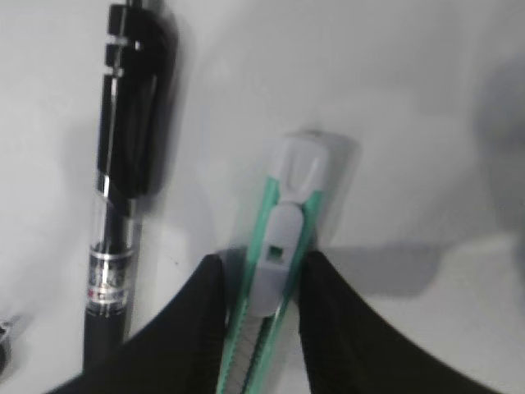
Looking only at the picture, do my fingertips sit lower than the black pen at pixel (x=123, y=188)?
yes
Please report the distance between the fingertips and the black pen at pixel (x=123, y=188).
4.5 centimetres
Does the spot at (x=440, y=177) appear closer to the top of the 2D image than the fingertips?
yes
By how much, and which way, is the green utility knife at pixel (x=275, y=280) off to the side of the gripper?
0.4 centimetres to the right
